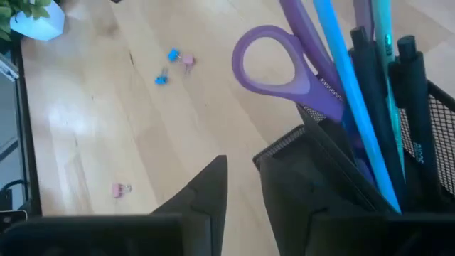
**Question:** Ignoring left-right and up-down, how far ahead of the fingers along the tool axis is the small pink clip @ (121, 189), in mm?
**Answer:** Approximately 143 millimeters.

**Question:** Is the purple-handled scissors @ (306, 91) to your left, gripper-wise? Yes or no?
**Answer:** No

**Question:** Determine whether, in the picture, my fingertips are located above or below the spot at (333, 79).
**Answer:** The fingertips appear below the spot at (333, 79) in the picture.

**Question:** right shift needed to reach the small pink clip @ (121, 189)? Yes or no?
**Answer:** No

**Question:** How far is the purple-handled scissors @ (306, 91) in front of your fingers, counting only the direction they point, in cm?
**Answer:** The purple-handled scissors @ (306, 91): 2.5 centimeters.

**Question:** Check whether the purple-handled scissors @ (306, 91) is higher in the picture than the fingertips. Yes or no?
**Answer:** Yes.

